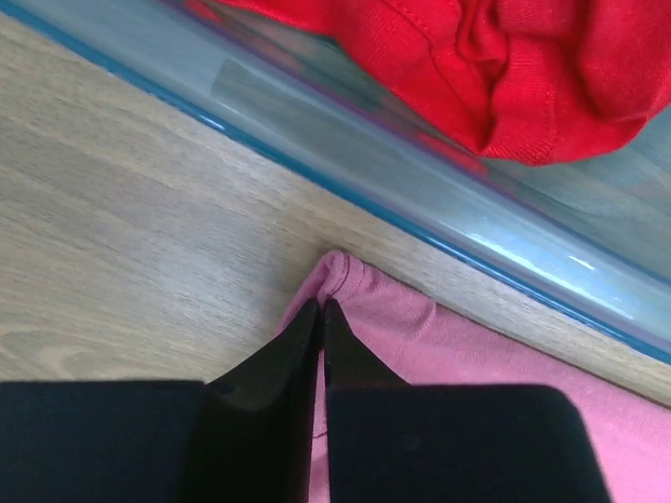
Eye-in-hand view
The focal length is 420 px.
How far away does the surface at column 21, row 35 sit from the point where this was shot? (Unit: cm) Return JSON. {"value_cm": 13.1}
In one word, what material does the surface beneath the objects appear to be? Wood
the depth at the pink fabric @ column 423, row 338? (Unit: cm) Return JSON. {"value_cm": 15.7}
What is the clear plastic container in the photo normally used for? Holding or storing items
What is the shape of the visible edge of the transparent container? The visible edge is long and nearly straight.
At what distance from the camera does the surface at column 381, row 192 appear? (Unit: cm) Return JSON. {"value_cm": 14.6}
